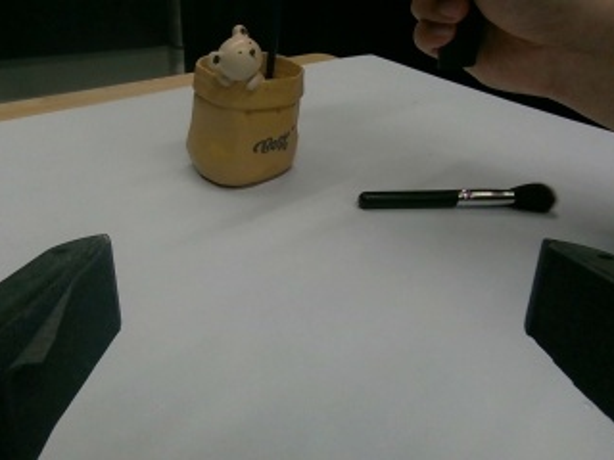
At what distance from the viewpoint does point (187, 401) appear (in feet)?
0.549

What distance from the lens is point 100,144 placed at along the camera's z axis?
0.334 meters

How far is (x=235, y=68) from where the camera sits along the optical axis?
0.809 feet

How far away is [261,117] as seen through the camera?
277 millimetres

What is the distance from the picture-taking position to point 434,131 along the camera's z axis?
43.6 cm

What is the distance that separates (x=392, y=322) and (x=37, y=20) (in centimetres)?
169.1

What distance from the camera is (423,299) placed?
23.4 cm

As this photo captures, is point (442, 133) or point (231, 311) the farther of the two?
point (442, 133)

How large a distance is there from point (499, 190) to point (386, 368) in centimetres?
19.3

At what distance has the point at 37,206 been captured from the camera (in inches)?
10.18

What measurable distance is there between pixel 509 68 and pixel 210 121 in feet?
0.635

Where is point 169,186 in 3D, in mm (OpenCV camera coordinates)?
(-99, -31, 295)

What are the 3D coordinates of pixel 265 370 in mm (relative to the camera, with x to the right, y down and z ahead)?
(-19, 63, 184)

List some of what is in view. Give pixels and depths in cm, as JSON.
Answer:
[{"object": "pot", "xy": [242, 129], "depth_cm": 27.6}]

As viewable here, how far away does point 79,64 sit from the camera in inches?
59.53

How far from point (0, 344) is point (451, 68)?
28.9 cm

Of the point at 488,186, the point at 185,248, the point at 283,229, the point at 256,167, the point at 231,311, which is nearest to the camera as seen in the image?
the point at 231,311

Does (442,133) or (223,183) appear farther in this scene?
(442,133)
